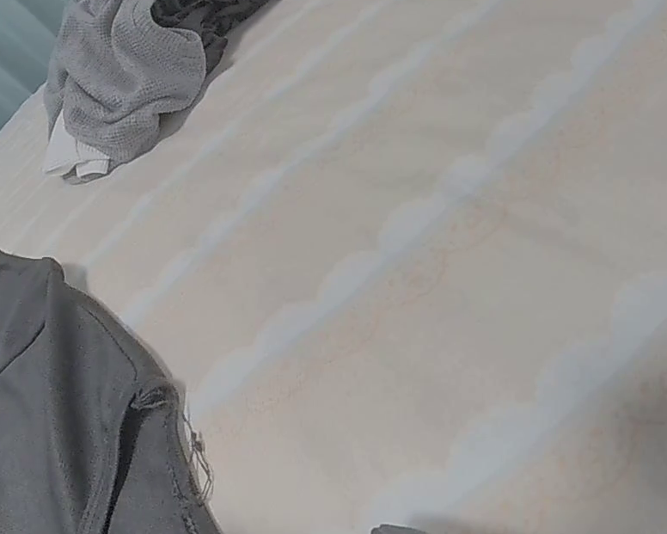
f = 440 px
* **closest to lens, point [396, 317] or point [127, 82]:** point [396, 317]
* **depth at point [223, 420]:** 15.2 cm
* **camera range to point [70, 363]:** 19.5 cm
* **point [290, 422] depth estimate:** 14.2 cm
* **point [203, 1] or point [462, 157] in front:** point [462, 157]
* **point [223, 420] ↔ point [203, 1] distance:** 34.1 cm
